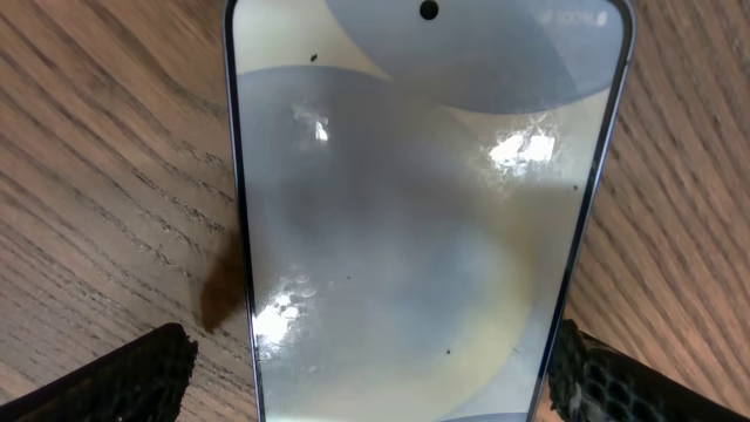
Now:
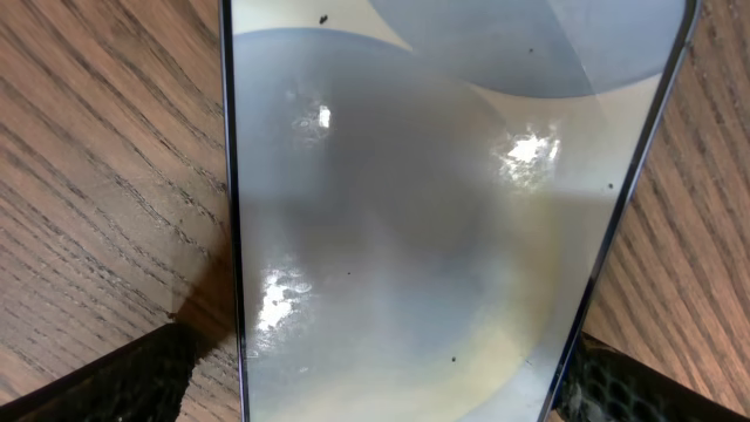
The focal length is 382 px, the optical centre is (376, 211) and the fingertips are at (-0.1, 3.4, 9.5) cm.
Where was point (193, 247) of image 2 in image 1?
[173, 268]
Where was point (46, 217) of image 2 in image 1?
[40, 248]
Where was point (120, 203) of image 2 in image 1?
[105, 232]
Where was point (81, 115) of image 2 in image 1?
[67, 158]
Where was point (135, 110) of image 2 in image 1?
[113, 151]
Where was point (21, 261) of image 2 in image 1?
[21, 289]
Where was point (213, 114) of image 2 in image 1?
[182, 150]
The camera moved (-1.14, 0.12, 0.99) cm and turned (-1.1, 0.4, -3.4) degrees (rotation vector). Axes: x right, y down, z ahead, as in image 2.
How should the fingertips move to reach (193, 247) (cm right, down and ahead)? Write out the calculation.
Match in image 1: (173, 268)
Lens distortion: small
With the camera's turn undone = (173, 268) rotated by (1.1, -0.4, 3.4) degrees = (167, 249)
Parallax in x = 167 - 193 = -26 px
Pixels from centre = 167 - 376 = -209 px
Depth = (focal length * move right - pixels from centre * move ahead) / parallax = (382 * (-1.14) - (-209) * 0.99) / (-26) = (-435.48 - (-206.91)) / (-26) = -228.57 / (-26) = 8.8 cm
Right of the camera = (x - centre x) * depth / focal length = (193 - 376) * 8.8 / 382 = -4.2 cm
Down from the camera = (y - centre y) * depth / focal length = (247 - 211) * 8.8 / 382 = 0.8 cm
From the fingertips = (right, down, depth) - fingertips = (-4.2, 0.8, 8.8) - (-0.1, 3.4, 9.5) = (-4.1, -2.6, -0.7) cm
Would closing now pinch that exact spot? no
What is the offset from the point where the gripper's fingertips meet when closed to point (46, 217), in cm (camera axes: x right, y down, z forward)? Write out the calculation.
Match in image 1: (40, 248)
Lens distortion: small
With the camera's turn undone = (40, 248) rotated by (1.1, -0.4, 3.4) degrees = (34, 221)
Parallax in x = 34 - 46 = -12 px
Pixels from centre = 34 - 376 = -342 px
Depth = (focal length * move right - pixels from centre * move ahead) / parallax = (382 * (-1.14) - (-342) * 0.99) / (-12) = (-435.48 - (-338.58)) / (-12) = -96.9 / (-12) = 8.1 cm
Right of the camera = (x - centre x) * depth / focal length = (46 - 376) * 8.1 / 382 = -7.0 cm
Down from the camera = (y - centre y) * depth / focal length = (217 - 211) * 8.1 / 382 = 0.1 cm
From the fingertips = (right, down, depth) - fingertips = (-7.0, 0.1, 8.1) - (-0.1, 3.4, 9.5) = (-6.9, -3.3, -1.4) cm
Would closing now pinch that exact spot? no
